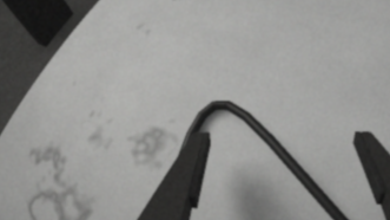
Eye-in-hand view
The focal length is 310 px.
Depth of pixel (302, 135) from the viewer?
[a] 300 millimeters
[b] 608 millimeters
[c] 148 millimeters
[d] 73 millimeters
[c] 148 millimeters
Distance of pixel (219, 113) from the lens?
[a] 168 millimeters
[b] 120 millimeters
[a] 168 millimeters
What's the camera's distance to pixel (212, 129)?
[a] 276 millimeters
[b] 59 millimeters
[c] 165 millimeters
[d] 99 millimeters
[c] 165 millimeters
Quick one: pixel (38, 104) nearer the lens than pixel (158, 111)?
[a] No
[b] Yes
[a] No
